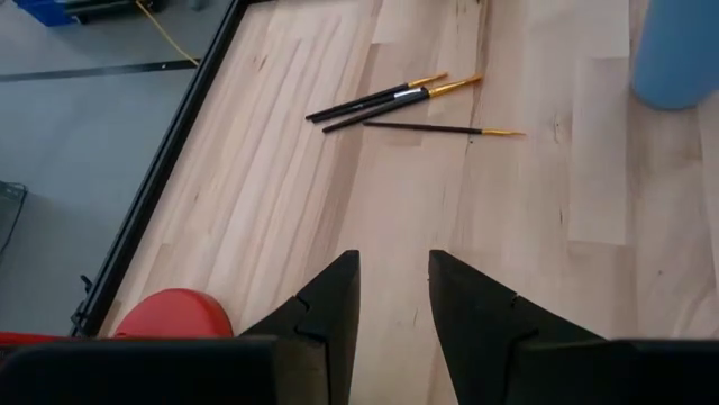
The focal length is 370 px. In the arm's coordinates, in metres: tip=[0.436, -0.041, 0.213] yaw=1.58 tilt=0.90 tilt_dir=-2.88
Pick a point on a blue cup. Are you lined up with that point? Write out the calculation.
Blue cup: at (675, 79)
Where the gripper would land if lowered vertically: (461, 357)
Offset right in the image ≈ 0.190 m
Offset up in the image ≈ 0.180 m
Image right, in the arm's axes = (cos(yaw), sin(yaw)) = (cos(1.58), sin(1.58)) = (-0.009, 1.000)
Image up, in the arm's axes = (-sin(yaw), cos(yaw)) = (-1.000, -0.009)
Move = offset right * image right + offset up * image up = 0.190 * (-0.009, 1.000) + 0.180 * (-1.000, -0.009) = (-0.182, 0.188) m
Target = tip + move = (0.436, -0.041) + (-0.182, 0.188) = (0.254, 0.147) m
Length of the move = sqrt((-0.182)^2 + 0.188^2) = 0.262 m
Lined up (within 0.02 m)? 0.262 >= 0.02, so no
